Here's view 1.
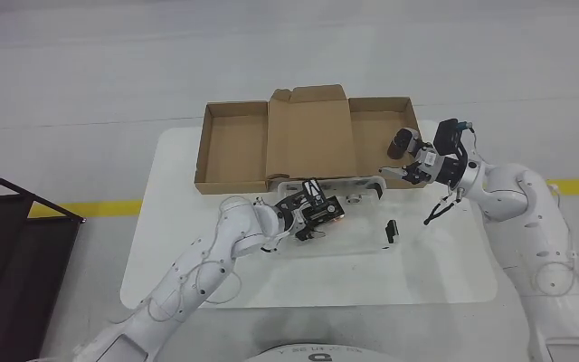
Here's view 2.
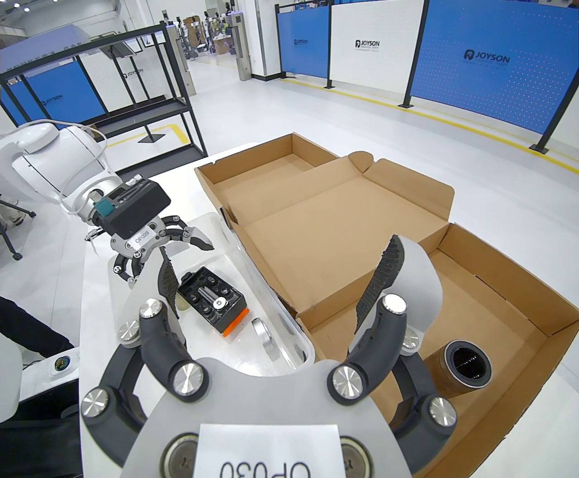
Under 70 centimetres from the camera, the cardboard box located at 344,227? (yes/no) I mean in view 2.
Yes.
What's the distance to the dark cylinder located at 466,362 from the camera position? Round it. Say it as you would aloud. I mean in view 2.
Twenty-three centimetres.
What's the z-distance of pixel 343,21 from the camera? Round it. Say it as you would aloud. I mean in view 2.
Two hundred forty-six centimetres.
